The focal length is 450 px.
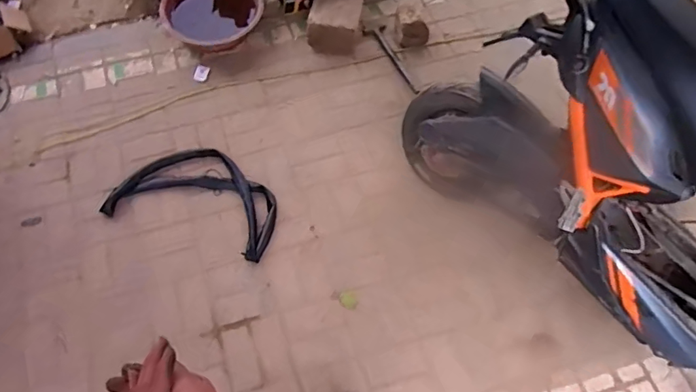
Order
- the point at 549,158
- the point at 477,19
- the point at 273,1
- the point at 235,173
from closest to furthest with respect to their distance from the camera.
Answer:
1. the point at 549,158
2. the point at 235,173
3. the point at 273,1
4. the point at 477,19

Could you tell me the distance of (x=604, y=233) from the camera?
4.034ft

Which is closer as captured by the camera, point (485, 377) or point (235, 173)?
point (485, 377)

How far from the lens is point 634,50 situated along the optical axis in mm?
1047

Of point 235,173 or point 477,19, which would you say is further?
point 477,19

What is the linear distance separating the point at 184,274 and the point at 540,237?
3.518 feet

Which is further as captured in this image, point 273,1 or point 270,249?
point 273,1

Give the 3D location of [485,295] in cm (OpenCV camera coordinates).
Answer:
(39.5, 29.8, 140.6)

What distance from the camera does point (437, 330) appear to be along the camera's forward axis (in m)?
1.390

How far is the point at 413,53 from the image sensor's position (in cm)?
185.5

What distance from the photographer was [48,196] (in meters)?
1.344

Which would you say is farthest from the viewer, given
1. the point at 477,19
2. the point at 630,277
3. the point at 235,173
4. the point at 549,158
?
the point at 477,19

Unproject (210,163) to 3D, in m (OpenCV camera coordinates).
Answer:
(-0.479, -0.112, 1.524)

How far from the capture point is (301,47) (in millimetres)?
1777

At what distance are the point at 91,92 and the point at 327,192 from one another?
0.913m

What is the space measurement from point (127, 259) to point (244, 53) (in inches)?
34.62

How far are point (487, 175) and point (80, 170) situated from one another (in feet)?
4.246

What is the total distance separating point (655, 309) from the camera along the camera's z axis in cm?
119.4

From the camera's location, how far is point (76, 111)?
1459 mm

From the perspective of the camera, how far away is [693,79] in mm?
1049

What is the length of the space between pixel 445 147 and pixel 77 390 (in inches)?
50.68

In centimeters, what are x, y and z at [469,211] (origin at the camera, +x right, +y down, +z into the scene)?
(36.8, 5.2, 150.2)

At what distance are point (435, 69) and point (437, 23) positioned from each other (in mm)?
210
